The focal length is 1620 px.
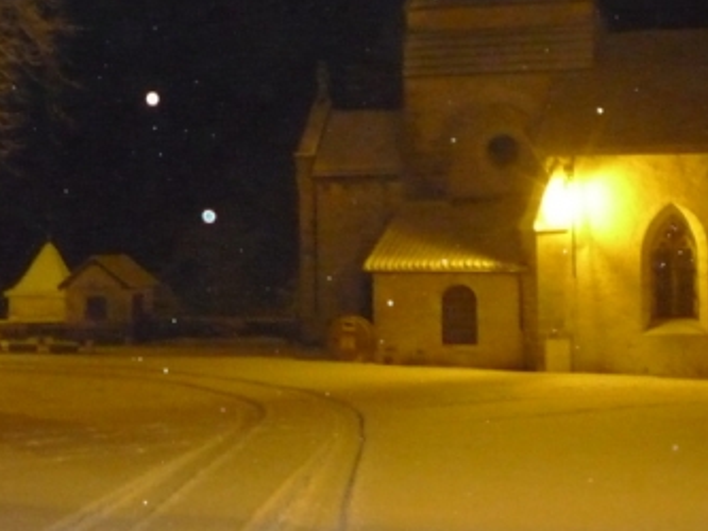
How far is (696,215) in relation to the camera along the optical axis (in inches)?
1481

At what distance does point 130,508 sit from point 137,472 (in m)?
3.11

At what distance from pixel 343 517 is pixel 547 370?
24031 millimetres

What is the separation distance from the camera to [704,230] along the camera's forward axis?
37.5 metres

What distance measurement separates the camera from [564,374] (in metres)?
38.0

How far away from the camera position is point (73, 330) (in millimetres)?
56969

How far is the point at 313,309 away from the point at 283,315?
10627mm

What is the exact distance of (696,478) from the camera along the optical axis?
18907 millimetres

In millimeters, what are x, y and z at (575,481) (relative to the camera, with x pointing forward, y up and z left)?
(18705, -2435, -2491)

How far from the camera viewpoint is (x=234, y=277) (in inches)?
2995

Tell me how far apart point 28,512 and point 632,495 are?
635 cm

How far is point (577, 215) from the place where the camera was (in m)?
38.5

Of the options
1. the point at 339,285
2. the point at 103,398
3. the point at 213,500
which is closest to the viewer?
the point at 213,500

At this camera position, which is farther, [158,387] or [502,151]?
[502,151]

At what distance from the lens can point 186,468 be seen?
19081mm

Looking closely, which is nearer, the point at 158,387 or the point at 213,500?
the point at 213,500

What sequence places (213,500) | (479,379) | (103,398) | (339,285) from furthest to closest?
(339,285), (479,379), (103,398), (213,500)

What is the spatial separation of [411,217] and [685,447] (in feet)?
69.3

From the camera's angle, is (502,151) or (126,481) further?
(502,151)

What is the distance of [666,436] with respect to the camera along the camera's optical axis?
78.3ft

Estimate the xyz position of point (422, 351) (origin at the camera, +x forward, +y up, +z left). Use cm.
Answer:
(4127, -216, -170)

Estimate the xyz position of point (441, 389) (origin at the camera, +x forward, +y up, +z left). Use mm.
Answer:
(33206, -2511, -1753)

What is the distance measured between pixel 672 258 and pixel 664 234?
22.6 inches
